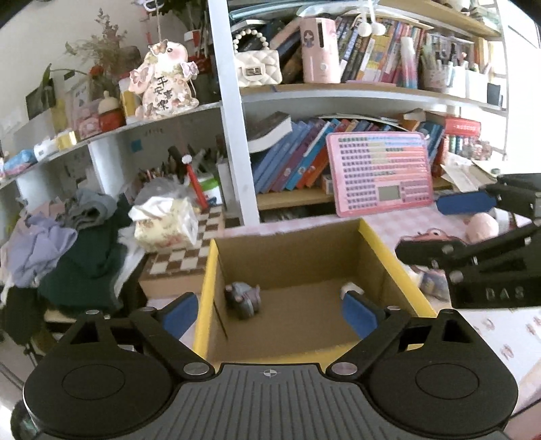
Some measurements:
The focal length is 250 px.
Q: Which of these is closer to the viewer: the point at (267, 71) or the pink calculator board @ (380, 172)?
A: the point at (267, 71)
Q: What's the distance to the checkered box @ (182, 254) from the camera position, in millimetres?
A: 475 mm
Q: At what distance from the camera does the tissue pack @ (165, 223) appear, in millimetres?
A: 459 mm
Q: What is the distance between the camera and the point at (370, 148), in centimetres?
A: 60.9 cm
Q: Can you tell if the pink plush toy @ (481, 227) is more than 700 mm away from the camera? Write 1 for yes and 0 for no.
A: 0
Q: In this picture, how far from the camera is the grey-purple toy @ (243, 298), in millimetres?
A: 370 mm
